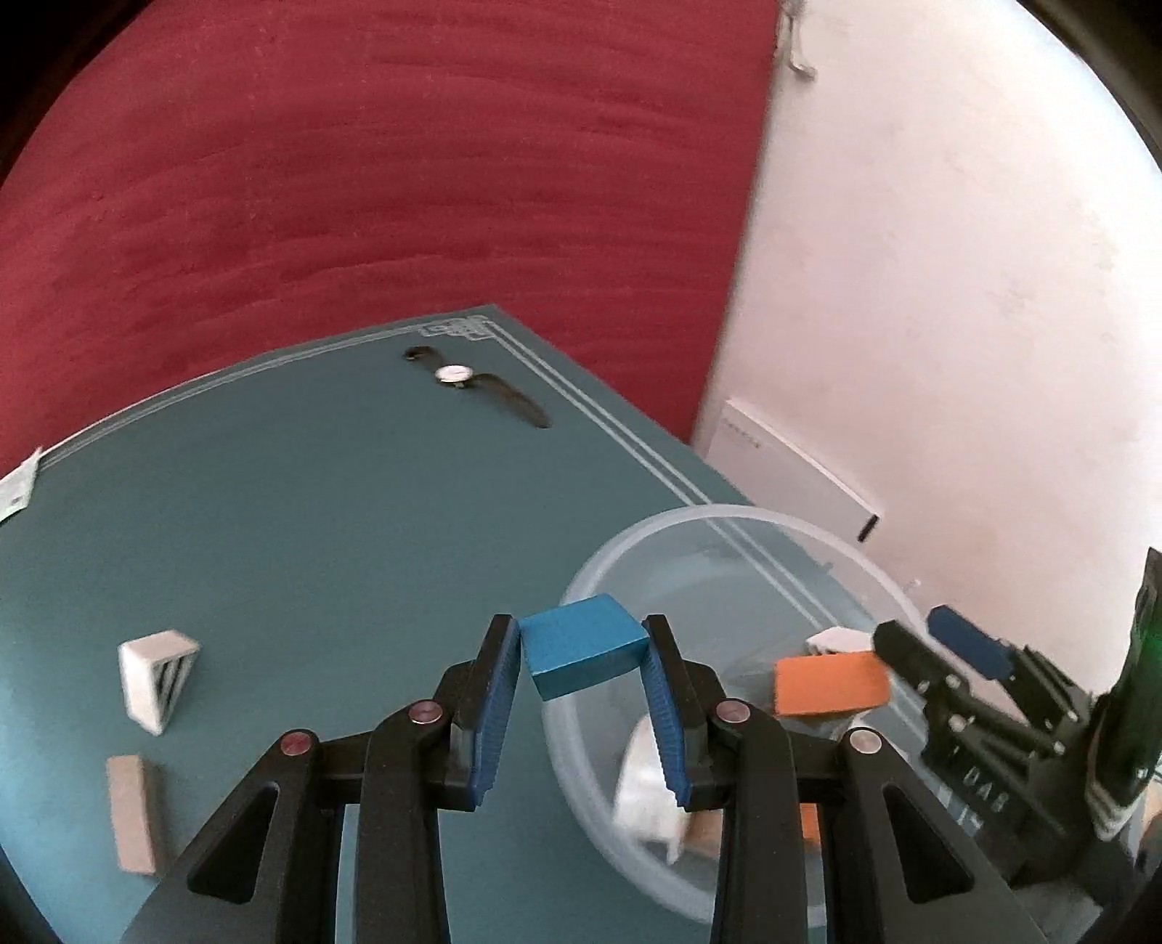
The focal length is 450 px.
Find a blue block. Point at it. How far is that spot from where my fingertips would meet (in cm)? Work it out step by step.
Where the fingertips would meet: pixel (582, 626), depth ≈ 13.1 cm
Blue block: pixel (582, 643), depth ≈ 10.8 cm
Ahead = object depth - fingertip depth = 10.8 - 13.1 = -2.3 cm
Right of the fingertips ≈ 0.0 cm
Down from the fingertips ≈ -0.2 cm
Straight-line distance = √(ahead² + right² + down²) = √((-2.3)² + 0.0² + (-0.2)²) = 2.3 cm
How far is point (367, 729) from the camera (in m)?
0.161
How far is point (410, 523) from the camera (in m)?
0.251
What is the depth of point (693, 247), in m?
0.645
